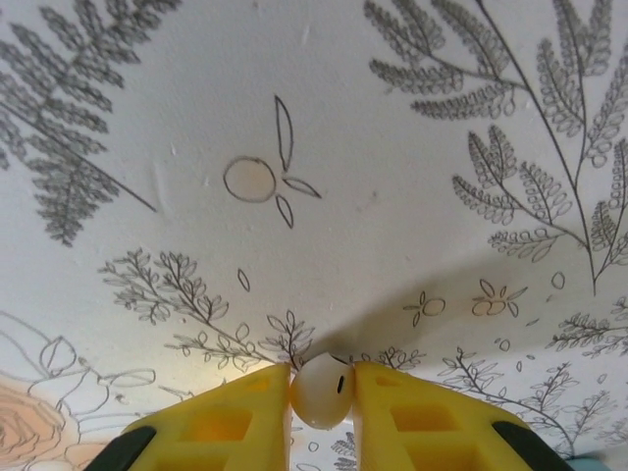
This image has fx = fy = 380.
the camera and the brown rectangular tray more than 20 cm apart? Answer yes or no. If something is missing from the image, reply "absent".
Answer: absent
